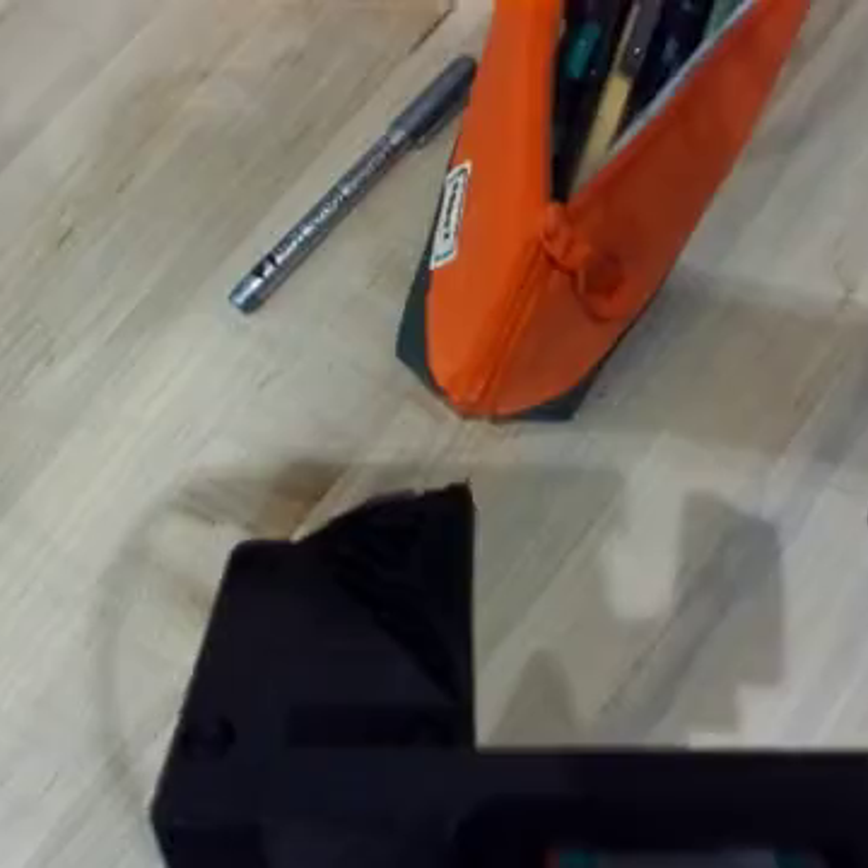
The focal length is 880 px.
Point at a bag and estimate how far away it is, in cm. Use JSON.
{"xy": [603, 196], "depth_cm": 27.7}
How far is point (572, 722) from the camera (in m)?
0.343
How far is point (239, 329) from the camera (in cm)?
35.2
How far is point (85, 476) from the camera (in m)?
0.339
